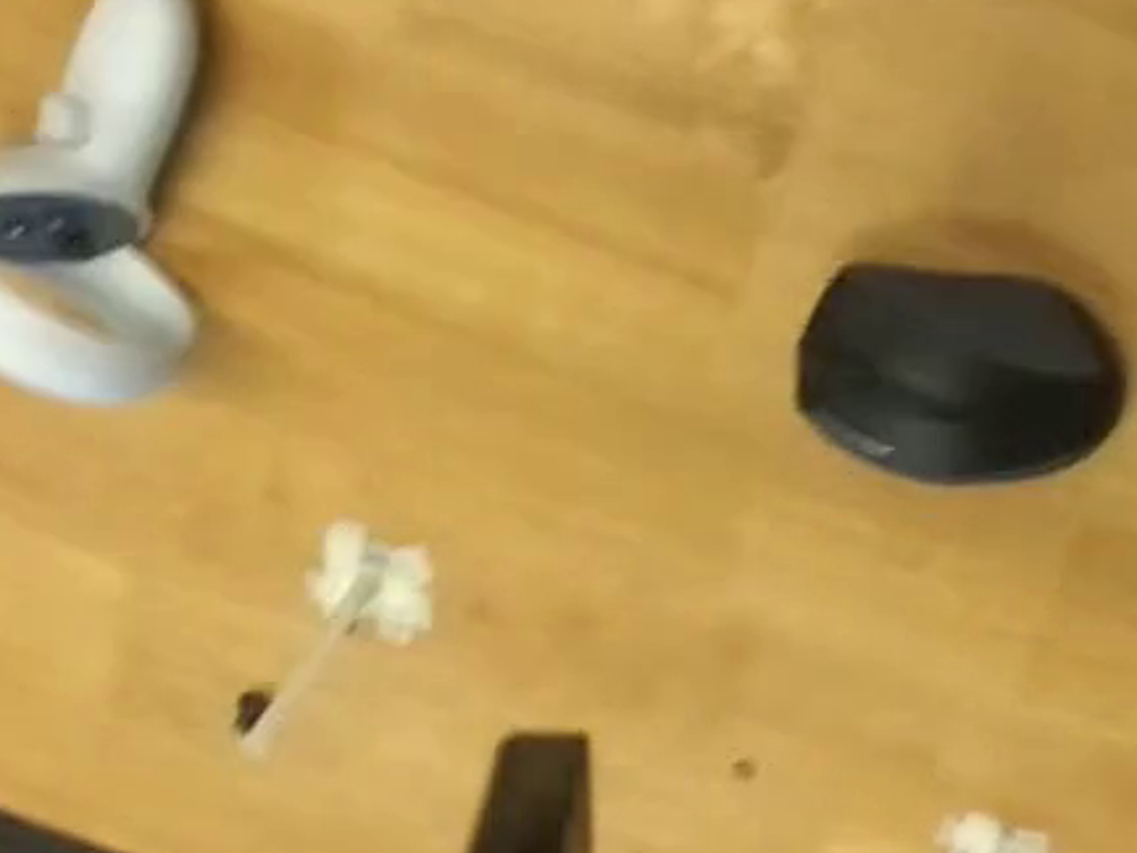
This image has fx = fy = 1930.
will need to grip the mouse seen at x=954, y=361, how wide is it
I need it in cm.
Around 6.6cm.
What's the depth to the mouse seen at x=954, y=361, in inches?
Around 23.6in.
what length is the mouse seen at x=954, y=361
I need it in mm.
Around 103mm.
